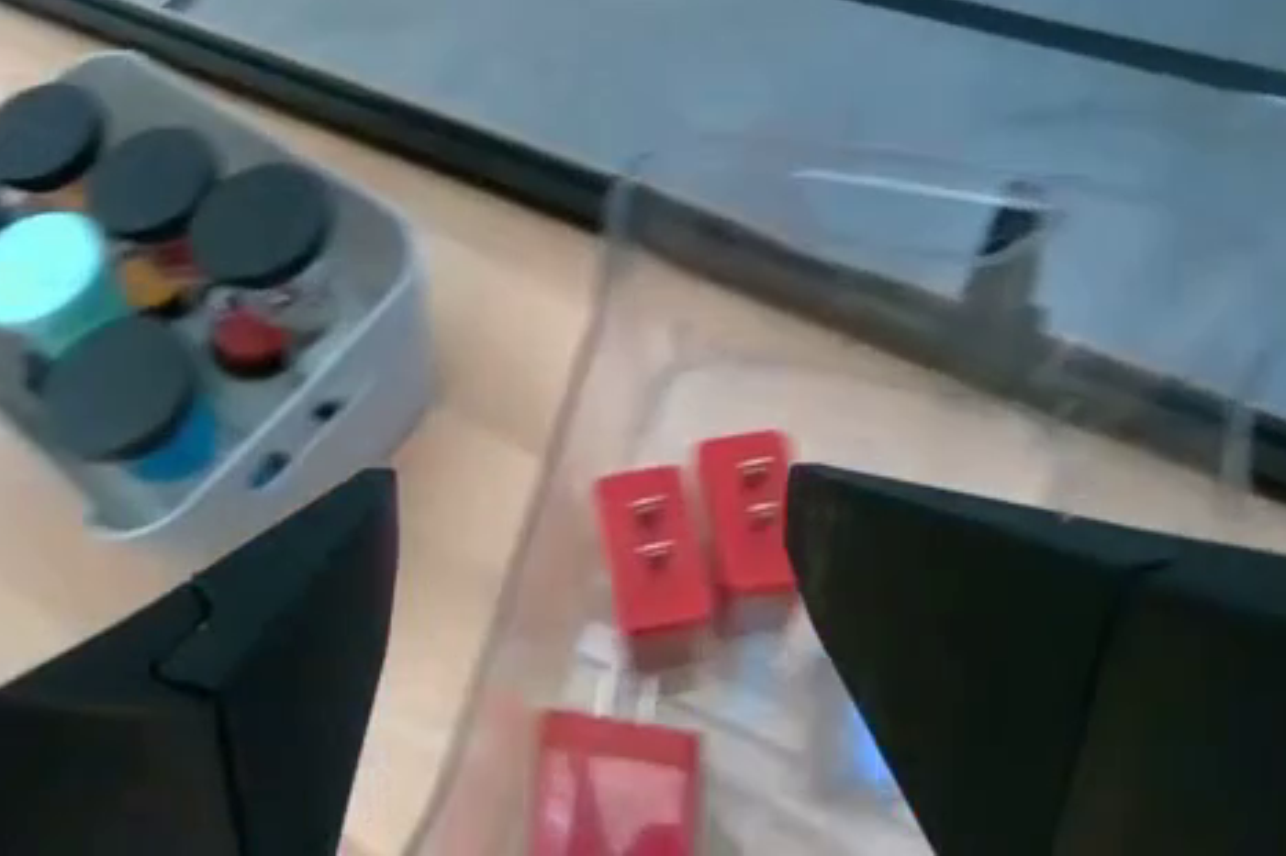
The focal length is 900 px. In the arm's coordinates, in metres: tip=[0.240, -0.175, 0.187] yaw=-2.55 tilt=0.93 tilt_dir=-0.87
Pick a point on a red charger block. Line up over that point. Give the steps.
Red charger block: at (618, 769)
Spot straight below the gripper: (652, 747)
Gap right in the picture: about -0.010 m
Gap up in the picture: about -0.006 m
Picture right, in the arm's axes = (cos(yaw), sin(yaw)) = (cos(-2.55), sin(-2.55)) = (-0.830, -0.558)
Picture up, in the arm's axes = (-sin(yaw), cos(yaw)) = (0.558, -0.830)
Move = gap right * picture right + gap up * picture up = -0.010 * (-0.830, -0.558) + (-0.006) * (0.558, -0.830) = (0.005, 0.011) m
New position = tip + move = (0.240, -0.175) + (0.005, 0.011) = (0.245, -0.164) m
Length of the move = sqrt(0.005^2 + 0.011^2) = 0.012 m
Already lined up (within 0.02 m)? 0.012 < 0.02, so yes
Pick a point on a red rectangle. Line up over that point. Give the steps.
Red rectangle: at (739, 461)
Spot straight below the gripper: (652, 747)
Gap right in the picture: about 0.031 m
Gap up in the picture: about 0.072 m
Picture right, in the arm's axes = (cos(yaw), sin(yaw)) = (cos(-2.55), sin(-2.55)) = (-0.830, -0.558)
Picture up, in the arm's axes = (-sin(yaw), cos(yaw)) = (0.558, -0.830)
Move = gap right * picture right + gap up * picture up = 0.031 * (-0.830, -0.558) + 0.072 * (0.558, -0.830) = (0.014, -0.077) m
New position = tip + move = (0.240, -0.175) + (0.014, -0.077) = (0.254, -0.252) m
Length of the move = sqrt(0.014^2 + (-0.077)^2) = 0.078 m
Already lined up (within 0.02 m)? 0.078 >= 0.02, so no
